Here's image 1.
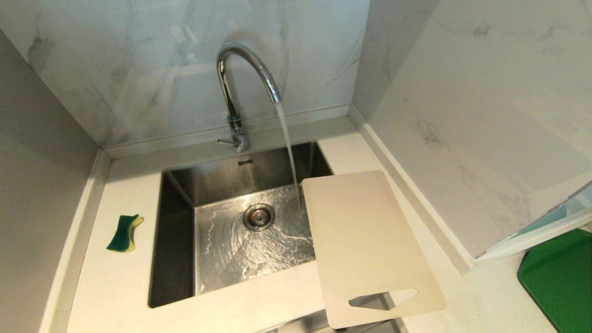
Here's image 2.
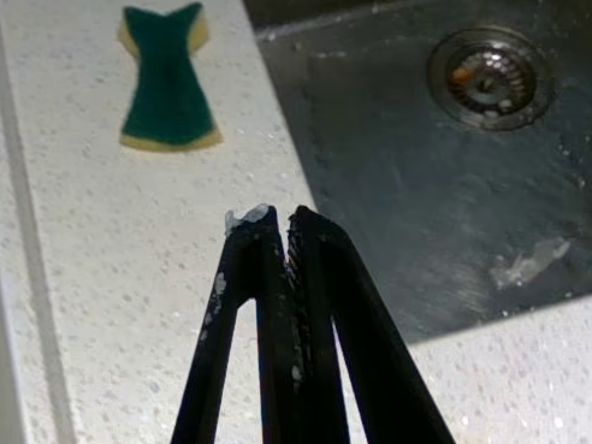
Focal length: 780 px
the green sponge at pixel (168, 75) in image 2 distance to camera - 18.2 in
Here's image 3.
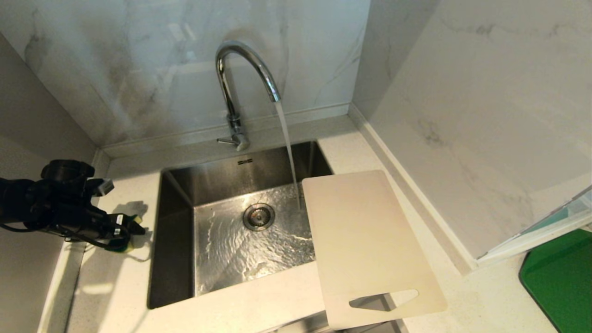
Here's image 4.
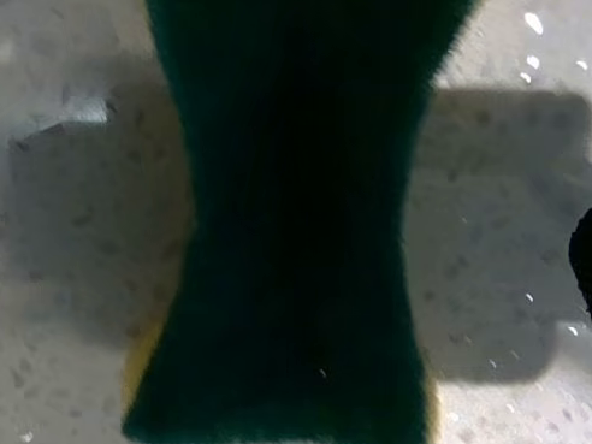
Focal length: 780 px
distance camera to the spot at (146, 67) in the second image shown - 18.3 in
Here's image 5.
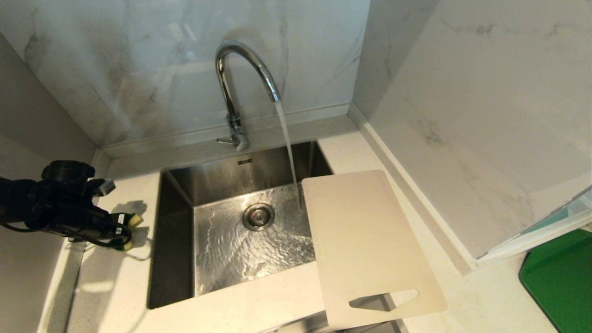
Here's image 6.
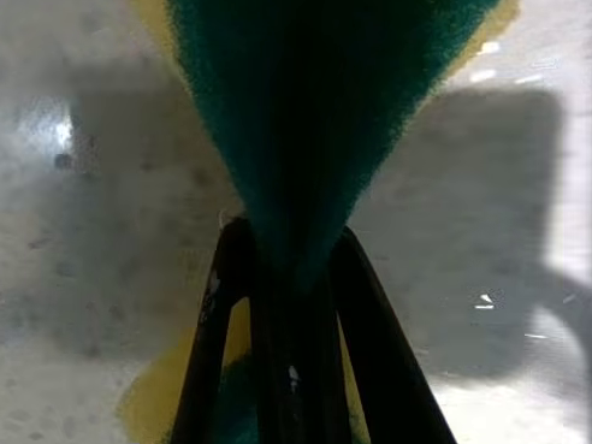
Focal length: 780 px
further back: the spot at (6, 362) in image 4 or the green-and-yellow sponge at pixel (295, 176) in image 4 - The spot at (6, 362) in image 4
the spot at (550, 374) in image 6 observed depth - 6.9 in
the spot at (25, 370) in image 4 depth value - 6.9 in
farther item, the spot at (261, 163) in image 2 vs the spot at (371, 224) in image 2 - The spot at (371, 224) in image 2
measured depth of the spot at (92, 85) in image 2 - 19.1 in
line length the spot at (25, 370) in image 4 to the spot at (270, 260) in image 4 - 2.8 in
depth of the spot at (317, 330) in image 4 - 5.8 in
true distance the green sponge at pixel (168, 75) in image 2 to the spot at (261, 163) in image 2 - 3.0 in
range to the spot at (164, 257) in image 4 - 6.5 in
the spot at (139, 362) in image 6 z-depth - 6.7 in
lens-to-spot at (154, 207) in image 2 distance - 17.8 in
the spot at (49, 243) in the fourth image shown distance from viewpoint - 6.5 in
